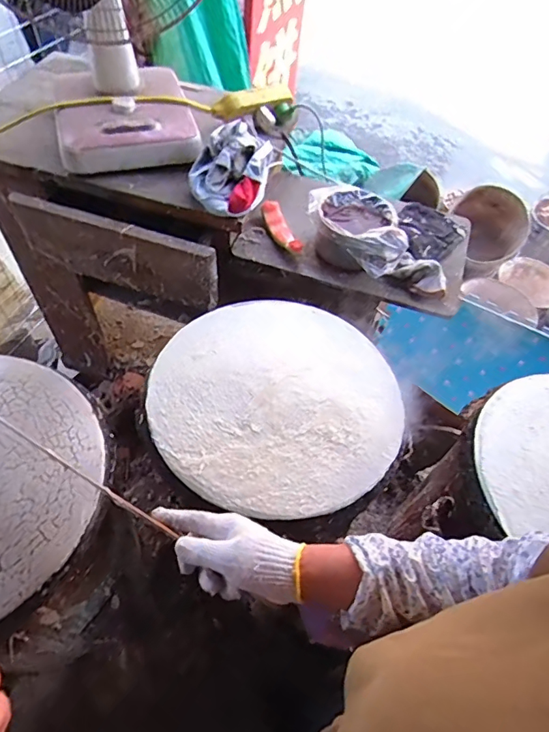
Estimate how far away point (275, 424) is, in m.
0.69
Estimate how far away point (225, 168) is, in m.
0.79
